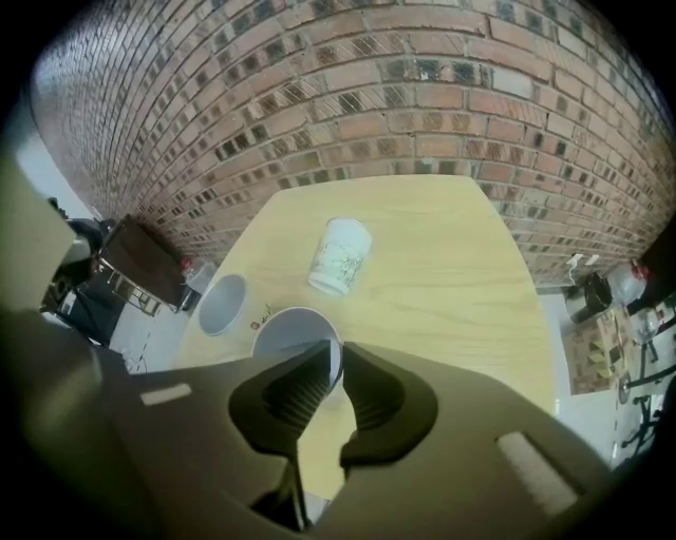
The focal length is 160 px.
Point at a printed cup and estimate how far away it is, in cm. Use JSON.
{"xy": [340, 255], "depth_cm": 18.8}
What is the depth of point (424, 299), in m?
0.189
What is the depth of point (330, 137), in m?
0.347
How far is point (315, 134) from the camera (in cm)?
34.4
